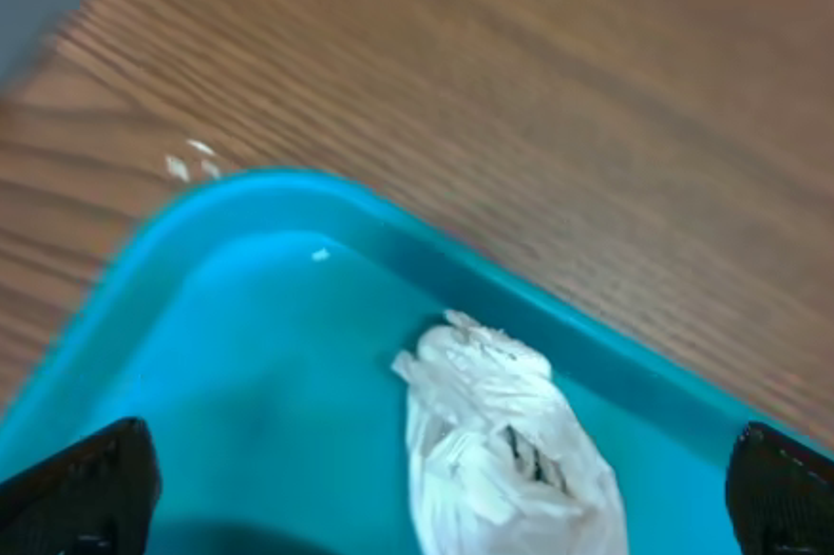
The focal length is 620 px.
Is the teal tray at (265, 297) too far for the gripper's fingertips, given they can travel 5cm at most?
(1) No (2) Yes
2
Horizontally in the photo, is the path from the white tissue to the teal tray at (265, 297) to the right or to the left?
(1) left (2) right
1
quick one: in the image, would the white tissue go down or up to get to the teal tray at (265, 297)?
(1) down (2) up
2
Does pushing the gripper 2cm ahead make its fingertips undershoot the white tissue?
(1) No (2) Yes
2
